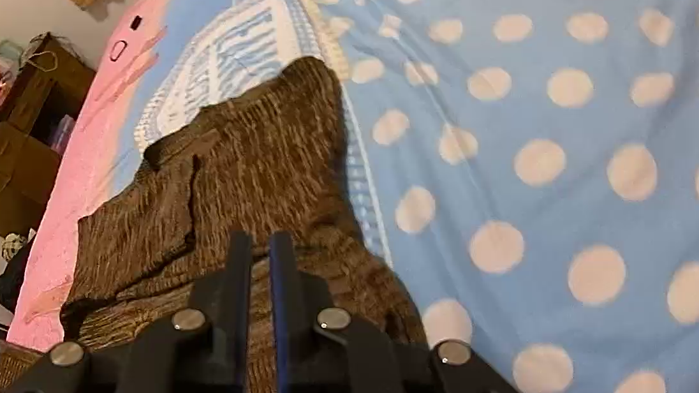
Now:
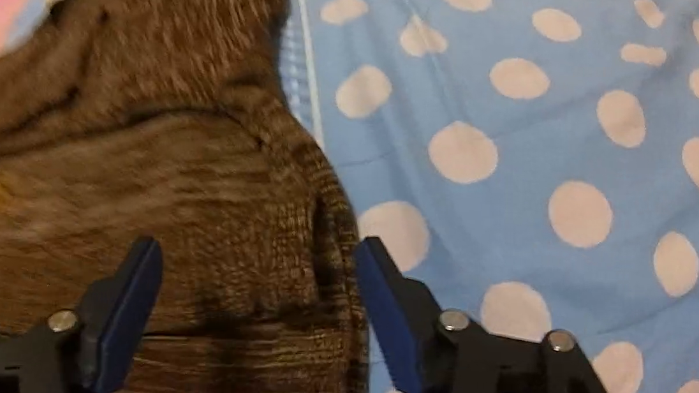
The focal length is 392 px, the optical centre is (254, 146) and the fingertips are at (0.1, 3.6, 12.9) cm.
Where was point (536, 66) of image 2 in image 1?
[553, 142]
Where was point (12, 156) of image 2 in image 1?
[151, 298]
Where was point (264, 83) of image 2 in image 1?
[338, 221]
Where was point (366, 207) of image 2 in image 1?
[426, 307]
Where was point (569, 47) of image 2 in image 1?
[582, 109]
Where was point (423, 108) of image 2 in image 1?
[462, 213]
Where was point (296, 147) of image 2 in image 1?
[369, 274]
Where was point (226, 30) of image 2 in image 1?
[301, 175]
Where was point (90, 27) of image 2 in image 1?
[187, 174]
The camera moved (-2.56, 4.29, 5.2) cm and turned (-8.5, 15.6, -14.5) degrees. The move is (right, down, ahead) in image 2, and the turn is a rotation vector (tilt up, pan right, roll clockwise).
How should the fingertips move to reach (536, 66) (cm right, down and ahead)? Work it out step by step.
Same point in image 1: (553, 142)
Lens distortion: significant, but it mostly cancels in the depth
With the camera's turn undone = (553, 142) rotated by (8.5, -15.6, 14.5) degrees = (411, 141)
Shift in x = 411 − 536 = -125 px
Pixels from centre = 411 − 254 = 157 px
Depth = (focal length × move right − pixels from centre × move ahead) ÷ shift = (392 × (-2.56) − 157 × 5.2) ÷ (-125) = (-1003.52 − 816.4) ÷ (-125) = -1819.92 ÷ (-125) = 14.6 cm
Right of the camera ≈ 13.2 cm
Down from the camera ≈ -3.8 cm
From the fingertips = (right, down, depth) − fingertips = (13.2, -3.8, 14.6) − (0.1, 3.6, 12.9) = (13.1, -7.4, 1.7) cm
Between the fingers? no
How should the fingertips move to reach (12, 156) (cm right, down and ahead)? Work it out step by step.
Same point in image 1: (151, 298)
Lens distortion: too large to triangulate
Depth ≈ 24.8 cm
Right of the camera ≈ -17.8 cm
Down from the camera ≈ 0.7 cm
From the fingertips = (right, down, depth) − fingertips = (-17.8, 0.7, 24.8) − (0.1, 3.6, 12.9) = (-17.9, -2.9, 11.9) cm
Between the fingers? no
